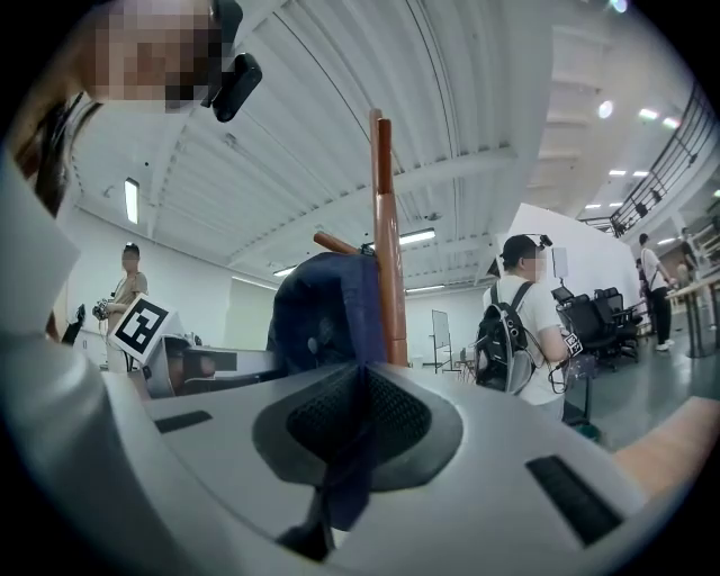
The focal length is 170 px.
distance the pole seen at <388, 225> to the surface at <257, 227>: 10.8 ft
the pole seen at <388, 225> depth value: 0.7 ft
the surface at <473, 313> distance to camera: 16.5 ft
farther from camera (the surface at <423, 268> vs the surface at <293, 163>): The surface at <423, 268>
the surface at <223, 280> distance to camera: 12.5 ft
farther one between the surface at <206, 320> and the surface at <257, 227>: The surface at <206, 320>
